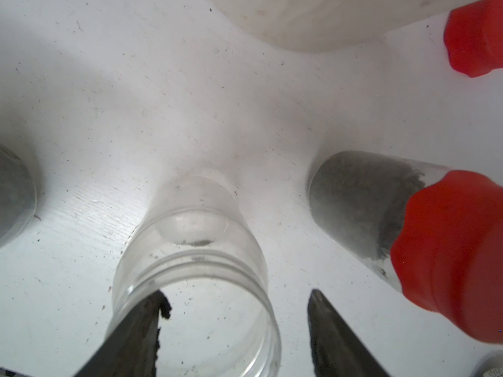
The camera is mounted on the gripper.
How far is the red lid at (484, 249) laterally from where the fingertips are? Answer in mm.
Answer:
right: 96
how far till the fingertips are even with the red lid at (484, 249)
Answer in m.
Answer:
0.010
